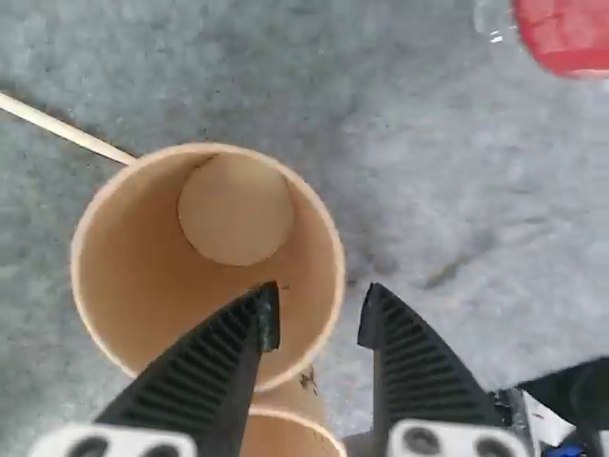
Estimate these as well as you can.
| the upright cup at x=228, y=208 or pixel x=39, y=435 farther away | pixel x=39, y=435 |
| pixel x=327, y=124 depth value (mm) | 194 |
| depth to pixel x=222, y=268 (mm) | 203 |
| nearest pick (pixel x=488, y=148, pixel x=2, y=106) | pixel x=2, y=106 |
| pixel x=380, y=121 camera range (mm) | 197 |
